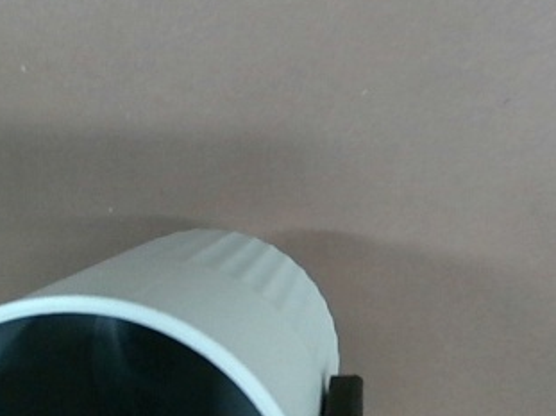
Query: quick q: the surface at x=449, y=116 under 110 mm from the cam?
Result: nope
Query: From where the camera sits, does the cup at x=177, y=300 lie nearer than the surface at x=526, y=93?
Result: yep
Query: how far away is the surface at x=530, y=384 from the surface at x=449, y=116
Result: Roughly 101 mm in a straight line.
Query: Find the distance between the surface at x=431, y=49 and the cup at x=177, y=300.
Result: Best guess: 136 mm.
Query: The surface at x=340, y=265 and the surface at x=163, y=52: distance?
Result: My estimate is 98 mm.
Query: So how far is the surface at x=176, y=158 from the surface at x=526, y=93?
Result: Around 125 mm.
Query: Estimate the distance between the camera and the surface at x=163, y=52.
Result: Looks like 247 mm.
